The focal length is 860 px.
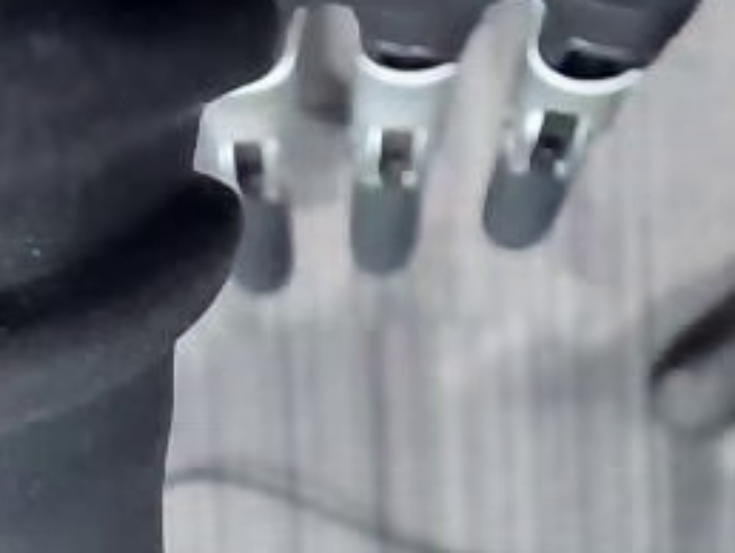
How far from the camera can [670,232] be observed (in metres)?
0.588

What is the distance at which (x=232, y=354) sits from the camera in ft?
2.165

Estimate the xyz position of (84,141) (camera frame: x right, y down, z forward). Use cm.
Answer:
(-1.6, -0.8, 5.0)

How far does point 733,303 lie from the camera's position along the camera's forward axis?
1.874 ft

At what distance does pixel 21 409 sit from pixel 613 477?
1.909 feet

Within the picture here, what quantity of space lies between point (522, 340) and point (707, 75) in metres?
0.211

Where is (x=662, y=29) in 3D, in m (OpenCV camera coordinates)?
(0.039, -0.032, 0.121)

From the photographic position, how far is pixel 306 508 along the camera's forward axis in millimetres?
634

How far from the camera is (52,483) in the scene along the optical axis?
2.47 inches

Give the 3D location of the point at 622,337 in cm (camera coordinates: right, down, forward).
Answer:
(17.4, 4.4, 59.1)

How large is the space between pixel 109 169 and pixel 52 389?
1.4 cm

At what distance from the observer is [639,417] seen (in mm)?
585

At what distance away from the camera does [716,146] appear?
1.923 feet

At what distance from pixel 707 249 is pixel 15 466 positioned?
0.580 metres

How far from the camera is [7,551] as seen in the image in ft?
0.206

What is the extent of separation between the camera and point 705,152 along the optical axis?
0.587 meters
